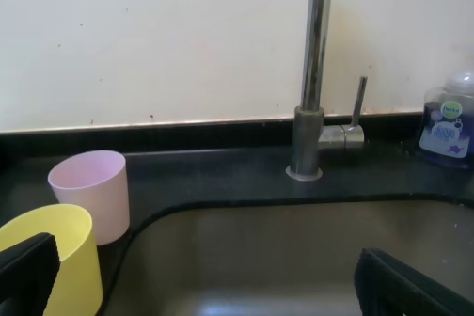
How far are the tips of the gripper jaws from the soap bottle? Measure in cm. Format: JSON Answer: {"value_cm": 39.1}
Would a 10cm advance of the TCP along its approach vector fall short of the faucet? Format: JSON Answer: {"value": true}
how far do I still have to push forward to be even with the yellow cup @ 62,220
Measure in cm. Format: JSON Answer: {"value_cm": 12.4}
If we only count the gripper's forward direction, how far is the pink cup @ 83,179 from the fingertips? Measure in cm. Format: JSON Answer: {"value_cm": 20.3}
